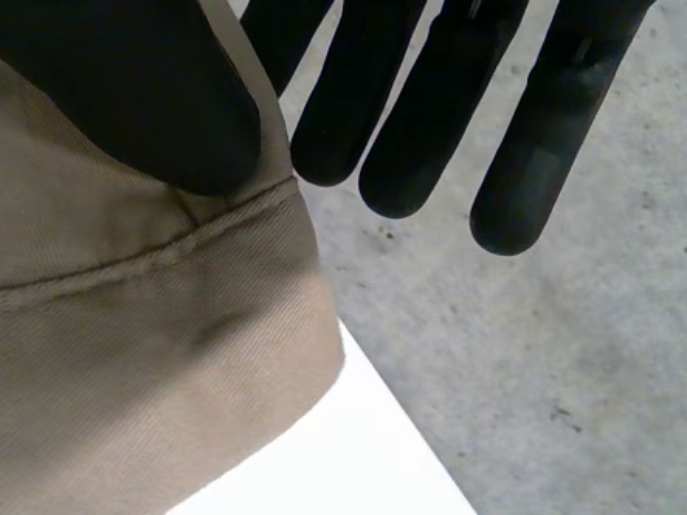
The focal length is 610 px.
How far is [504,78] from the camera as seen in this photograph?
0.503 metres

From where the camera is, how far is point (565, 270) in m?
0.506

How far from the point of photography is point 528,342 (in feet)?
1.691

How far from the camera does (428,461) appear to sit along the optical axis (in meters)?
0.498

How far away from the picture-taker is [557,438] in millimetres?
517

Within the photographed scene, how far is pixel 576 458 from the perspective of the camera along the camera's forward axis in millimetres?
516

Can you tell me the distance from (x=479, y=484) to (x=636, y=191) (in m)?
0.275

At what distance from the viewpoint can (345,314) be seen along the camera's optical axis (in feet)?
1.771

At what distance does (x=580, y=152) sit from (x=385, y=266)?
184 mm

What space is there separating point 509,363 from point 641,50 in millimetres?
272

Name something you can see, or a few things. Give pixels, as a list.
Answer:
- garment [28, 394]

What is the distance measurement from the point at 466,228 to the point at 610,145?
13.1 centimetres

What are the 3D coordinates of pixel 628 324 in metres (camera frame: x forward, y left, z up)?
(0.500, -0.228, -0.054)

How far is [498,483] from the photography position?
0.528m

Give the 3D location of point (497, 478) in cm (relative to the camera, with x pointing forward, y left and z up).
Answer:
(52.8, -12.9, -18.7)
